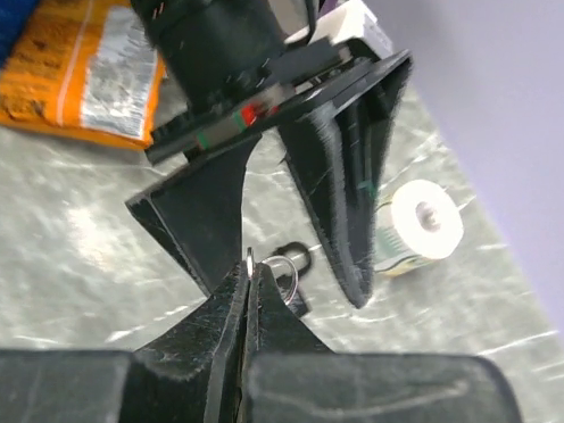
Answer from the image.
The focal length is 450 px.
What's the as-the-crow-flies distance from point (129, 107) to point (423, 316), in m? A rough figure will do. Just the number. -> 0.45
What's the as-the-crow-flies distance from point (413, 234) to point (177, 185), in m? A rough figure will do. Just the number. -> 0.36
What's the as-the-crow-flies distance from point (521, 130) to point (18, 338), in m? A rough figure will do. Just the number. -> 0.69
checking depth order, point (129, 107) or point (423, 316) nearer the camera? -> point (129, 107)
